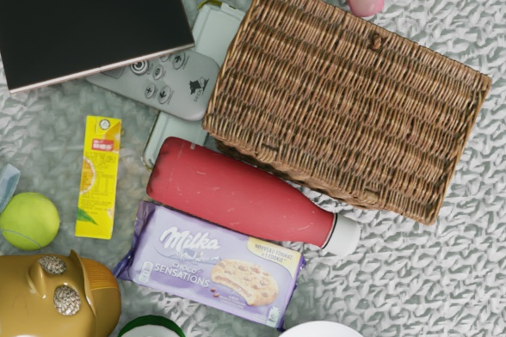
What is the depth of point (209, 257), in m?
0.876
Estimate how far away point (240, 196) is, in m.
0.833
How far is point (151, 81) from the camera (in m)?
0.877
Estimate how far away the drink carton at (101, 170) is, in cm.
89.1
